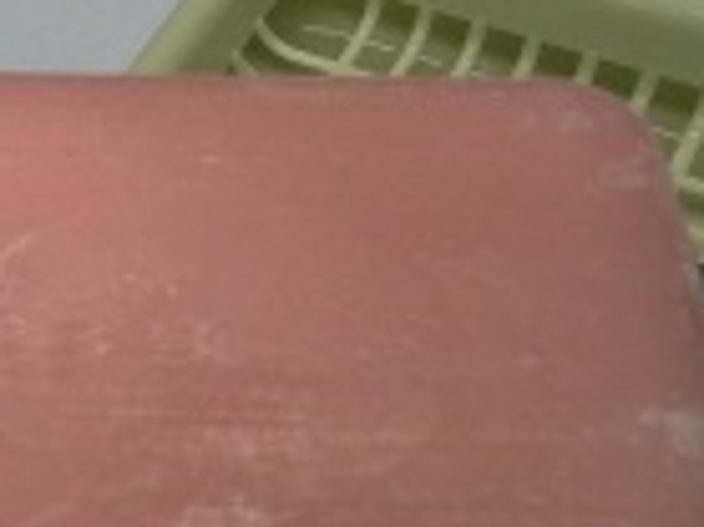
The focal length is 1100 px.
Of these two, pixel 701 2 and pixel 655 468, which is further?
pixel 701 2

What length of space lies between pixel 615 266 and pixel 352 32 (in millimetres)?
138

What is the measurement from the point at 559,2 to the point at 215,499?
147 millimetres

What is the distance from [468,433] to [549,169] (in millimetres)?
23

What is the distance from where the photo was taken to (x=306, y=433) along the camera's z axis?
0.073 metres

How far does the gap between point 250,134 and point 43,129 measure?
0.052ft

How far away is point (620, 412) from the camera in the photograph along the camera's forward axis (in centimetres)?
7.9

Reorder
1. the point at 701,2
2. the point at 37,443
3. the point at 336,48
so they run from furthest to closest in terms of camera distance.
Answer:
1. the point at 336,48
2. the point at 701,2
3. the point at 37,443

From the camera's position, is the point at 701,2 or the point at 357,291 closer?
the point at 357,291

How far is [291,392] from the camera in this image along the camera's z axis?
0.244ft

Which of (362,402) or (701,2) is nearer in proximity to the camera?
(362,402)

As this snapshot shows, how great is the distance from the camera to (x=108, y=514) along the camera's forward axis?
6.7cm

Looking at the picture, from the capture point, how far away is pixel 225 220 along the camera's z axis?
80 mm

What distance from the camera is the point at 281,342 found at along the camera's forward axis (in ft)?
0.250

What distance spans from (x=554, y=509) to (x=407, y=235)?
2.1 centimetres

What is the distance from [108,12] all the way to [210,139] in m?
0.169

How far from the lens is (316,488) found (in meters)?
0.071

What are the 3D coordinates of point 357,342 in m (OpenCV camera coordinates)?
(0.000, 0.005, 0.078)

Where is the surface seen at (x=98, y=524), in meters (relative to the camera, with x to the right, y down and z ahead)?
(-0.016, 0.016, 0.067)

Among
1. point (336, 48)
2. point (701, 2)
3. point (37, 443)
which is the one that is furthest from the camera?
point (336, 48)

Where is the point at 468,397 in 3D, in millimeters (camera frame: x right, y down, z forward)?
(7, 9, 77)

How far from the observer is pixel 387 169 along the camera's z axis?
8.6 cm

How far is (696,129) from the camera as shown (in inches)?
7.80
